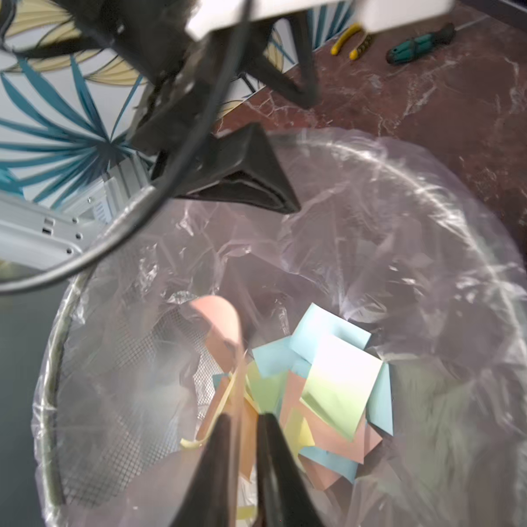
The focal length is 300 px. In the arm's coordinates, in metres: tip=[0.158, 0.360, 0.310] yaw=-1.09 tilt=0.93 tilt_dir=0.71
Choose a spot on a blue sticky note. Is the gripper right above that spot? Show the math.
Blue sticky note: at (320, 323)
Spot straight below the gripper: (308, 413)
Offset right in the picture ≈ 0.016 m
Offset up in the picture ≈ 0.078 m
Picture right, in the arm's axes = (cos(yaw), sin(yaw)) = (cos(-1.09), sin(-1.09)) = (0.462, -0.887)
Picture up, in the arm's axes = (-sin(yaw), cos(yaw)) = (0.887, 0.462)
Move = offset right × picture right + offset up × picture up = 0.016 × (0.462, -0.887) + 0.078 × (0.887, 0.462) = (0.077, 0.022) m
Goal = tip + move = (0.158, 0.360) + (0.077, 0.022) = (0.235, 0.382) m
Length of the move = √(0.077² + 0.022²) = 0.080 m
Lined up (within 0.02 m)? 0.080 ≥ 0.02, so no
